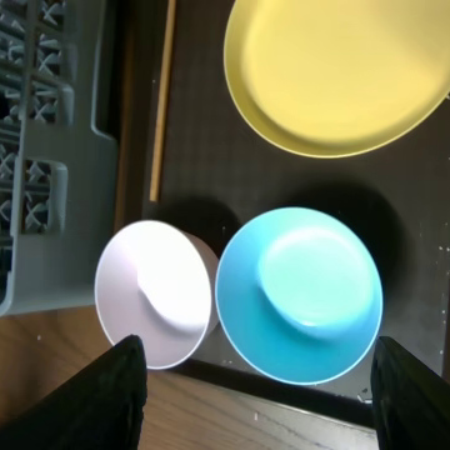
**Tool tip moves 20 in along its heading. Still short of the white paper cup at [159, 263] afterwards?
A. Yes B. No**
B. No

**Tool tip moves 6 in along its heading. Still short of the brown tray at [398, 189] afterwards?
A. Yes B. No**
A. Yes

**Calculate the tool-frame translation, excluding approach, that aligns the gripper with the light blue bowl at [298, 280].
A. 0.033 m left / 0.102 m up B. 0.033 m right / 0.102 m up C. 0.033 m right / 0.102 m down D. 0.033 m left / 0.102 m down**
C. 0.033 m right / 0.102 m down

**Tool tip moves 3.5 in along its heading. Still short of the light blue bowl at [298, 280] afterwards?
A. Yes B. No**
A. Yes

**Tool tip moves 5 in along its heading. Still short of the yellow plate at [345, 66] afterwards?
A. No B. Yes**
B. Yes

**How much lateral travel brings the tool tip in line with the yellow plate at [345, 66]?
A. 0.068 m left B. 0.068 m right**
B. 0.068 m right

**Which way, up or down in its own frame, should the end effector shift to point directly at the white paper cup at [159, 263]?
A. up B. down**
B. down

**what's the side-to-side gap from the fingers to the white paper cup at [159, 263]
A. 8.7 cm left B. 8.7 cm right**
A. 8.7 cm left

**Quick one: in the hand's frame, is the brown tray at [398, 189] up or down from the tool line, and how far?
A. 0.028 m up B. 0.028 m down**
B. 0.028 m down

